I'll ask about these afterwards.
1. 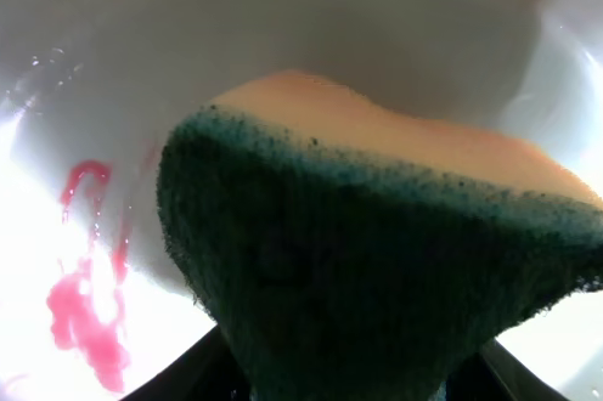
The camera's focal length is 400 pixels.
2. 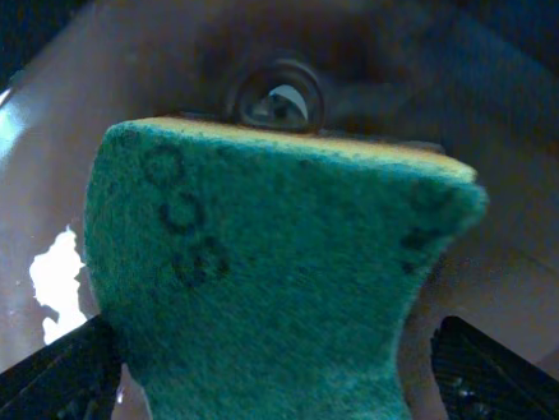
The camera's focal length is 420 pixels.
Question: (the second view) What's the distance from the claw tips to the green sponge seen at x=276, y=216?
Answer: 36 mm

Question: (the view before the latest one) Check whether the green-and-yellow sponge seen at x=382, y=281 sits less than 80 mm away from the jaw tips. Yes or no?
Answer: yes

